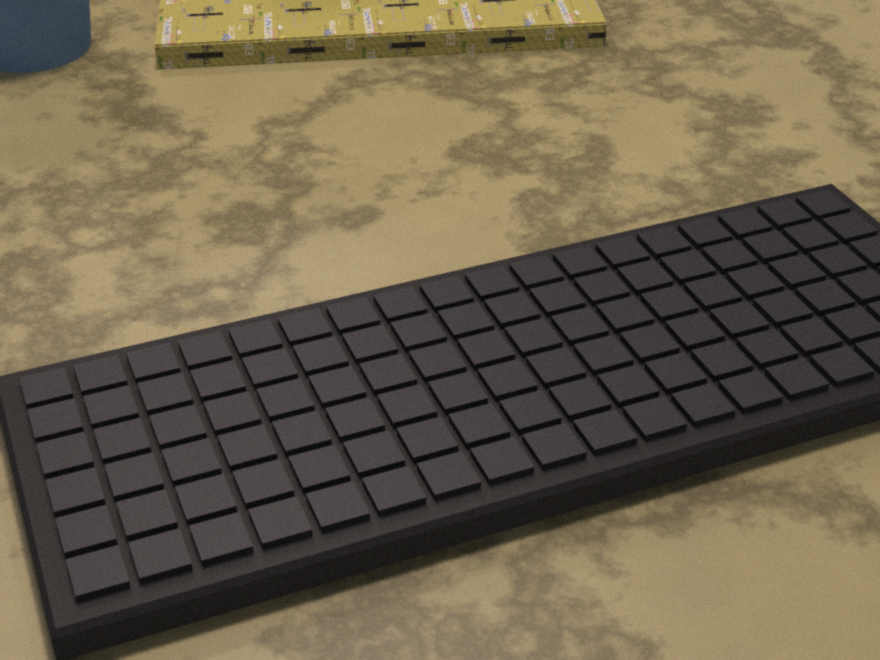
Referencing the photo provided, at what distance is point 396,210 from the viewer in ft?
2.01

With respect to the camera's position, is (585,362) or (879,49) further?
(879,49)

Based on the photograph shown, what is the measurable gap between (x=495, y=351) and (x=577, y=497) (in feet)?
0.23

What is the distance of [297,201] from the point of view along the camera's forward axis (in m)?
0.62

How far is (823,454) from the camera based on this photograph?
0.48 metres

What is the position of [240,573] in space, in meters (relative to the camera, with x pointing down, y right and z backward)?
(0.074, -0.060, -0.420)

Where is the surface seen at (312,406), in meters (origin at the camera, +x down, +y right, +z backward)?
(0.027, -0.044, -0.479)

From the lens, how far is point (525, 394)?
0.48 metres

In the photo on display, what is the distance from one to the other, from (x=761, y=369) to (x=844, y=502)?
0.06m

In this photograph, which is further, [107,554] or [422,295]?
[422,295]

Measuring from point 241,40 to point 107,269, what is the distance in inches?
7.63

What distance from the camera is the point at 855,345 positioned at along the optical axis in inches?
19.90

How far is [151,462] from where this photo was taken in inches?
17.92

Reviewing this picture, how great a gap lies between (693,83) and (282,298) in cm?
26.9

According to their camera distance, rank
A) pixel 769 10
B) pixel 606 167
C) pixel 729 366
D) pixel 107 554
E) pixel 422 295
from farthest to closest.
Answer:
pixel 769 10 → pixel 606 167 → pixel 422 295 → pixel 729 366 → pixel 107 554

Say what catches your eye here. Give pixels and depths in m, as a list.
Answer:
- keyboard [435, 412]: 0.476 m

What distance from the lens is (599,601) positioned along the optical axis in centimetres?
42.9

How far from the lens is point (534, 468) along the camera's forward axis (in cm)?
45.4
